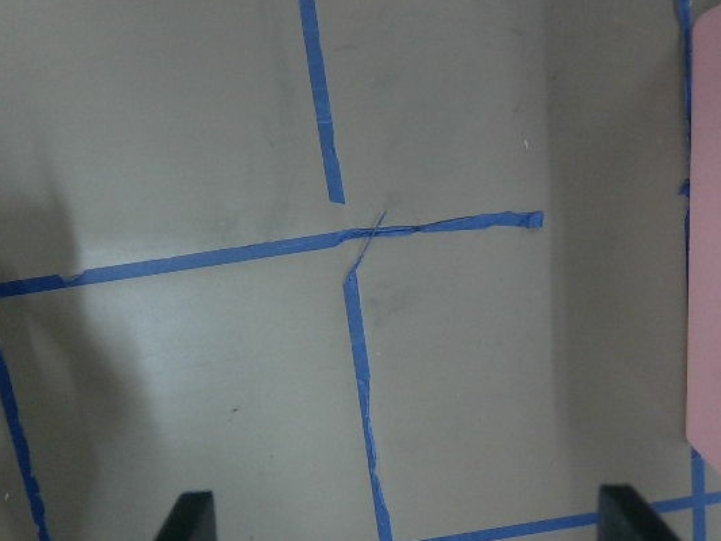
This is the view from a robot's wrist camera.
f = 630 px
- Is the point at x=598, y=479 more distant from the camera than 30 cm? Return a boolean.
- True
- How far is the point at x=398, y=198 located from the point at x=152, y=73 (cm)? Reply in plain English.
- About 17.3 cm.
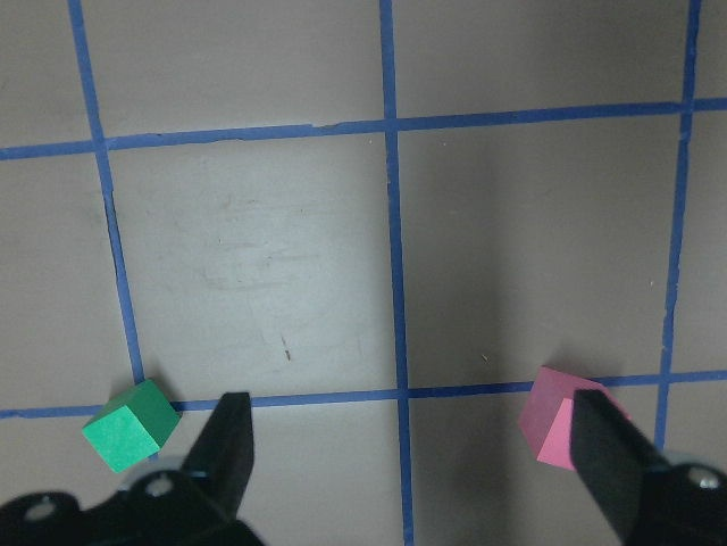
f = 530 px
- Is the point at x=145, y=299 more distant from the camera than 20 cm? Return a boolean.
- True
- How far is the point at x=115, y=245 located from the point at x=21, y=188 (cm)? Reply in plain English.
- About 8.8 cm.
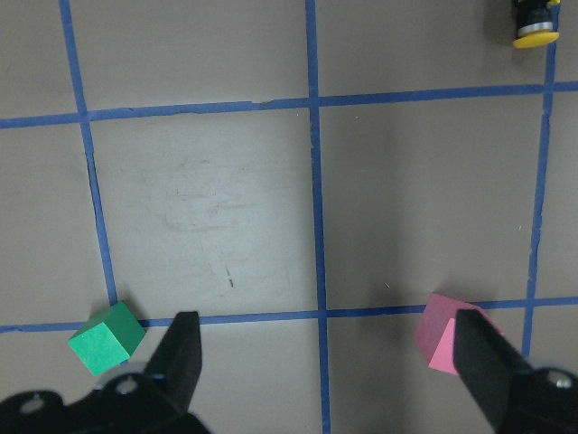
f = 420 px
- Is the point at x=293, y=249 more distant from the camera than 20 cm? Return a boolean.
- True
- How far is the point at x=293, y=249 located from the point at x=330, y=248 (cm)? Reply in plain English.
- About 4.1 cm.
